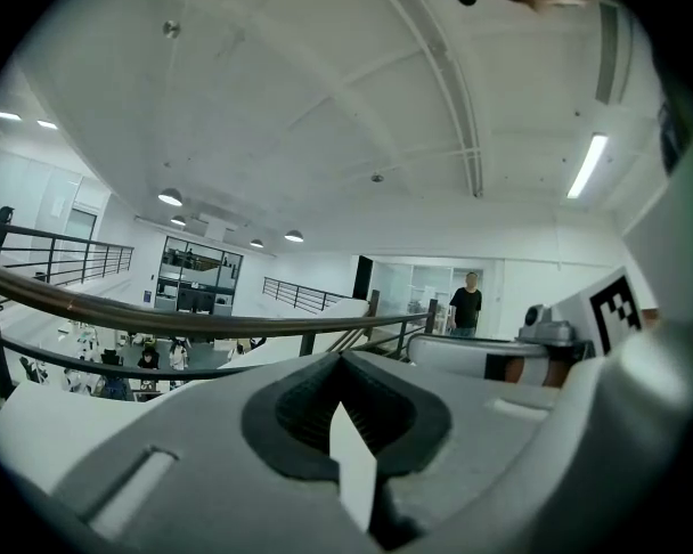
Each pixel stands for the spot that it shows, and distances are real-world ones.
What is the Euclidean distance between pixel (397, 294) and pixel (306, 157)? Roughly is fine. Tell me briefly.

Somewhere around 4.8 m.

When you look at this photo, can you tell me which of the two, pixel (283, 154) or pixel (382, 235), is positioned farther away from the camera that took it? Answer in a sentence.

Pixel (382, 235) is the more distant one.

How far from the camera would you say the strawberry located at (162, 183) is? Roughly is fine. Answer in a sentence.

I don't see any strawberry in this image.

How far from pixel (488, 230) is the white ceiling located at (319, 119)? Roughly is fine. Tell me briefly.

~3.5 m

